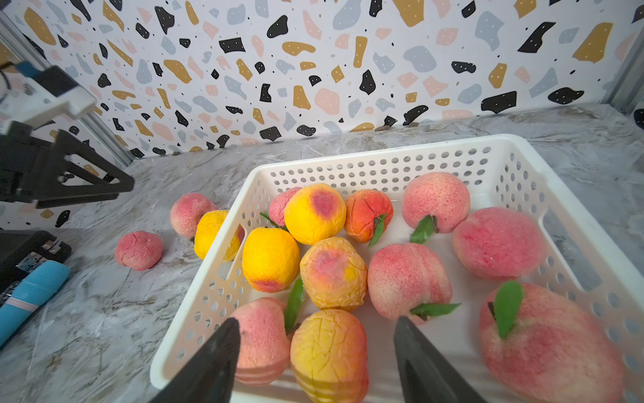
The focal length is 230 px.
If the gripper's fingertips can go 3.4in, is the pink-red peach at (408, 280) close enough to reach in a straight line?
nope
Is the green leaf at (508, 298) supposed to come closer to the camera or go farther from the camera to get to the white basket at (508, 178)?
farther
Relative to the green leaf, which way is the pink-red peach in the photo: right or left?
left
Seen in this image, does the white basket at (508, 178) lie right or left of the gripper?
right
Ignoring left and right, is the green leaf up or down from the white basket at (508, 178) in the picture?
down
